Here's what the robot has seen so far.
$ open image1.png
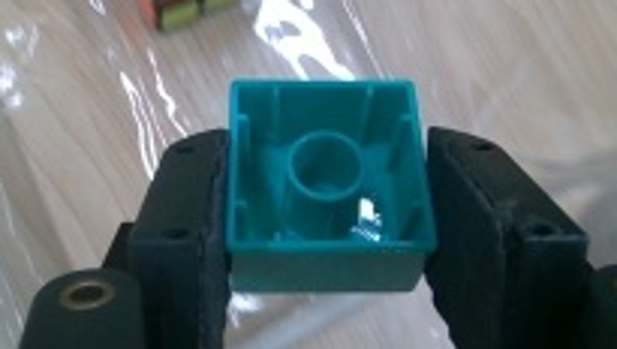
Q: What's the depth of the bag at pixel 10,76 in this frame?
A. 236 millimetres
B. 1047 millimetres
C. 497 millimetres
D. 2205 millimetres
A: A
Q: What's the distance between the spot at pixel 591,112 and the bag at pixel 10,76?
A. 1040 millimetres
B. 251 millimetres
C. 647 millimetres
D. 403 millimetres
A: B
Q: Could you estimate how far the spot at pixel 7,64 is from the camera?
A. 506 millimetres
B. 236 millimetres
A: B
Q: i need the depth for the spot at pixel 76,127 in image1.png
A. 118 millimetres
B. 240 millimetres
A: B
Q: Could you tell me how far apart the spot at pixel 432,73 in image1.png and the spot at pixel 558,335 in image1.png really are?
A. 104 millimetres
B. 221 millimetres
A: B
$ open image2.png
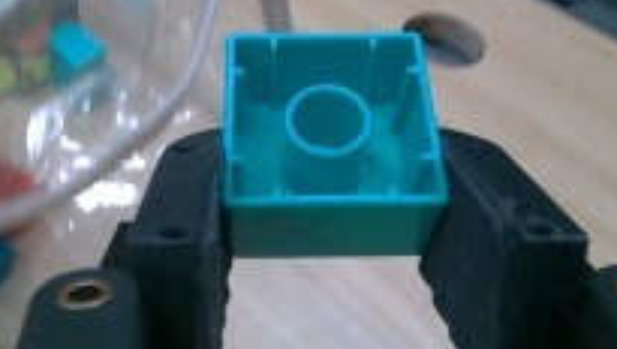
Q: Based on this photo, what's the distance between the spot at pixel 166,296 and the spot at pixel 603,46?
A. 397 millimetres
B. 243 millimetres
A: A
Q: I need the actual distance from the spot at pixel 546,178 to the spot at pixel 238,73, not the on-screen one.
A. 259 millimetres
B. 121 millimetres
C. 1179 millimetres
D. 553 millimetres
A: A
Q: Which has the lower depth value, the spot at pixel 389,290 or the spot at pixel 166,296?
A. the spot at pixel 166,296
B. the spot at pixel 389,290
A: A
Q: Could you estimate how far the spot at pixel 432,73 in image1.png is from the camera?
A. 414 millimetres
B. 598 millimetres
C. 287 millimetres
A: C
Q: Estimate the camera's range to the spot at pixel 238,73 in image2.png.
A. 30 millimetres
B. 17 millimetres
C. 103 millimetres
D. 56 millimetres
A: C
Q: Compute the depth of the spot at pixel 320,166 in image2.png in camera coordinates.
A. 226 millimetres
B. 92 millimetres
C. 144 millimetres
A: B
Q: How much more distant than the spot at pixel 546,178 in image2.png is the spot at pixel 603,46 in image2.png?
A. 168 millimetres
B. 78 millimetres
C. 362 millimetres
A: B
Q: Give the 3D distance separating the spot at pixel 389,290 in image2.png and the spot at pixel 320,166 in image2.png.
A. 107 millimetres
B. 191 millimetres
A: B
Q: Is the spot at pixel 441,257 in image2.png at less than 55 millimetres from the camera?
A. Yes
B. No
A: B
